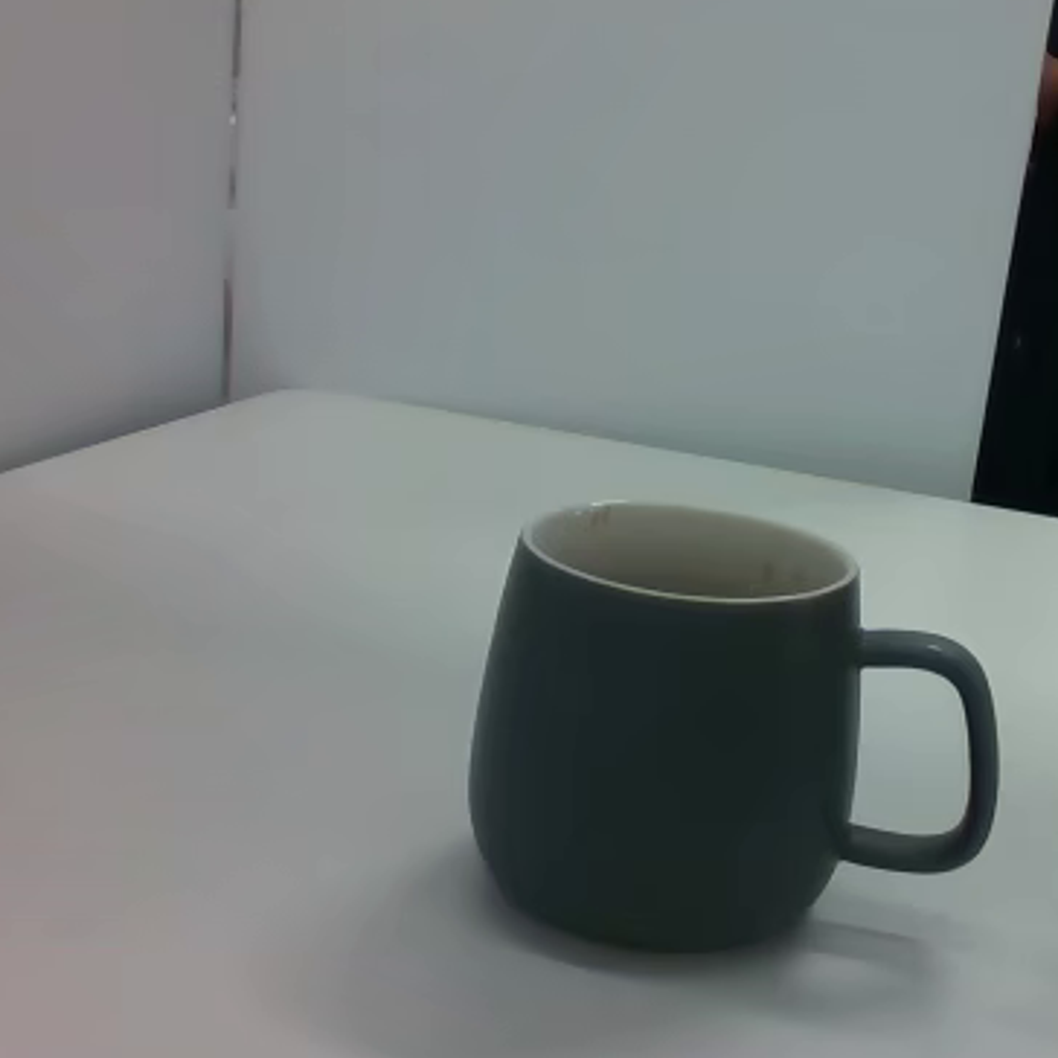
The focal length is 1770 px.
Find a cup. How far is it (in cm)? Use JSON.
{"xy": [667, 725], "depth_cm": 39.2}
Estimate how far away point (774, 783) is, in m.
0.402
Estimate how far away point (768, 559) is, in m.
0.444
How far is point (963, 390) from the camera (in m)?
0.874
